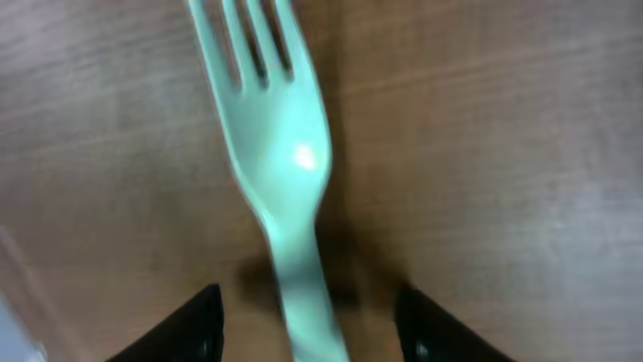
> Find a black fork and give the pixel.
No black fork visible
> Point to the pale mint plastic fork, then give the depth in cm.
(x=277, y=151), 8.1 cm
